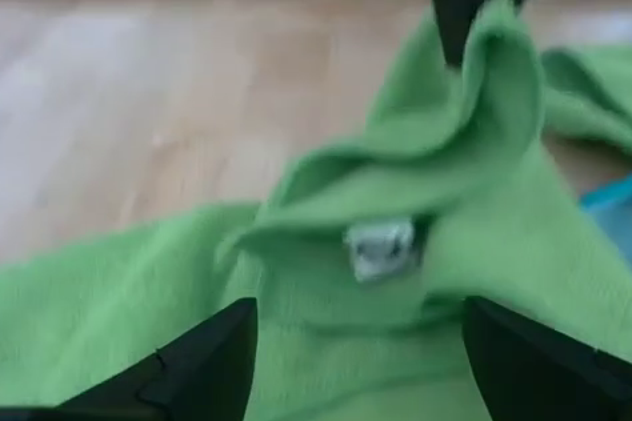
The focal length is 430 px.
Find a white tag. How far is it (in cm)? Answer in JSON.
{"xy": [380, 240], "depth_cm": 13.9}
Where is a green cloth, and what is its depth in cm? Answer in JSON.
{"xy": [368, 412], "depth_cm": 13.5}
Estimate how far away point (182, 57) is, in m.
0.286
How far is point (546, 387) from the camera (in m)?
0.074
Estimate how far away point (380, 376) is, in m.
0.143
